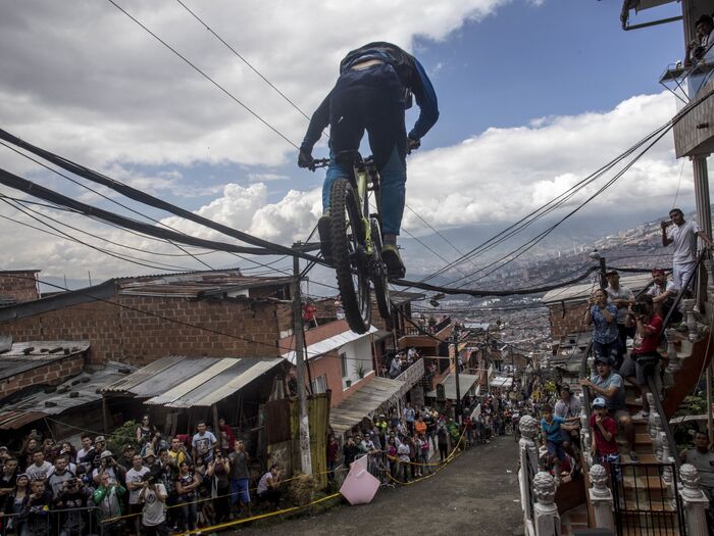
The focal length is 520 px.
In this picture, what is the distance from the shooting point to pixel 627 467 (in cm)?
740

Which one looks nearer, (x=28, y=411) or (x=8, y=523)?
(x=8, y=523)

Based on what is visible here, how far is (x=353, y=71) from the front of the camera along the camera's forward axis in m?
4.75

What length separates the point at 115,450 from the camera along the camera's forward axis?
1077cm

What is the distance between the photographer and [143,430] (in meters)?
10.9

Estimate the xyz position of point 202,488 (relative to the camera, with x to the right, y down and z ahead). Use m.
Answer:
(-2.85, 4.07, 9.65)

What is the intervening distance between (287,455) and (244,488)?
88.1 inches

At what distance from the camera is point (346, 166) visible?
18.1 ft

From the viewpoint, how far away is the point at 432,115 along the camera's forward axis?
5935 mm

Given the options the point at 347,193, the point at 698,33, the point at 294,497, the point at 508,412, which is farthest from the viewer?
the point at 508,412

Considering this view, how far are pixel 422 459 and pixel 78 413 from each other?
10.2 metres

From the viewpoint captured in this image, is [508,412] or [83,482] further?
[508,412]

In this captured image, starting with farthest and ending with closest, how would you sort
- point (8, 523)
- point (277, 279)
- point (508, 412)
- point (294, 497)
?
point (508, 412), point (277, 279), point (294, 497), point (8, 523)

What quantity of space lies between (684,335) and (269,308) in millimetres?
10719

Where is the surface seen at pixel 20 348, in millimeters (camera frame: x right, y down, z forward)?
(-11725, 2808, 18258)

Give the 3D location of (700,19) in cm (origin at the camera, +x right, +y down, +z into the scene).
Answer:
(609, -440, 927)

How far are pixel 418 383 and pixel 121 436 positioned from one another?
71.3 ft

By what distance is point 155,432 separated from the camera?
36.4ft

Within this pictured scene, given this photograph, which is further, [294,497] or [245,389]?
[245,389]

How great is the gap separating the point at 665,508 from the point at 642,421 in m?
1.71

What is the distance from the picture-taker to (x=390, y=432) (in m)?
15.7

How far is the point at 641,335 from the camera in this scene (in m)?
8.48

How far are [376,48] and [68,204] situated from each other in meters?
3.04
